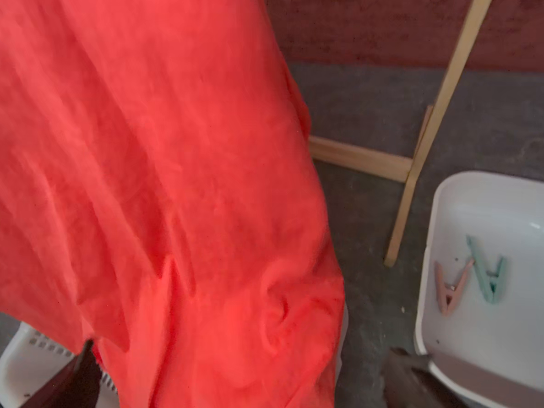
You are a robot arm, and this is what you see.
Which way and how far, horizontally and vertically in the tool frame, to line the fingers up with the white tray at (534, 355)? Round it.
Right: 32 centimetres, down: 21 centimetres
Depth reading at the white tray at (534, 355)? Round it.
34 centimetres
